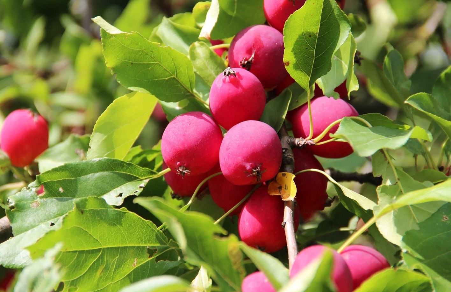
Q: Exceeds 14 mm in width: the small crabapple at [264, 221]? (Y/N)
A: Y
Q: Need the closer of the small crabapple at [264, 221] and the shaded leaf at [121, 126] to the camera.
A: The small crabapple
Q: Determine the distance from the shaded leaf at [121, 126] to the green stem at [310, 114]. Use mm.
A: Roughly 88 mm
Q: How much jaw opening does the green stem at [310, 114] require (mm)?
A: Roughly 1 mm
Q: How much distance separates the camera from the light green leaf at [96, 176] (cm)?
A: Roughly 26.2 cm
